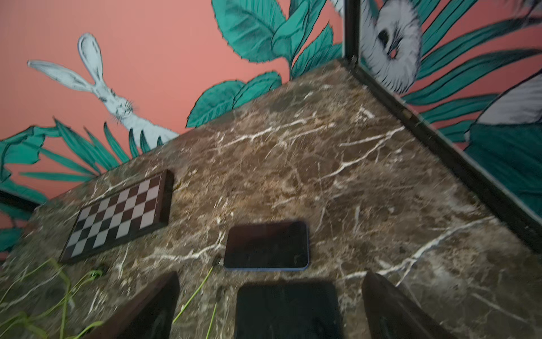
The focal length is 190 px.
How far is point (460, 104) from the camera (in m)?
0.309
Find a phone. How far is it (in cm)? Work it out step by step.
Location: (266, 246)
Endpoints: (226, 245), (308, 245)
Size in pixels = 308 - 226 = 82 px
Physical size ≈ 14.5 cm
Depth = focal length · physical size / size in pixels = 190 · 14.5 / 82 = 33.6 cm
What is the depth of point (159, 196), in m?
0.437
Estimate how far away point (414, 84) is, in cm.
38.8
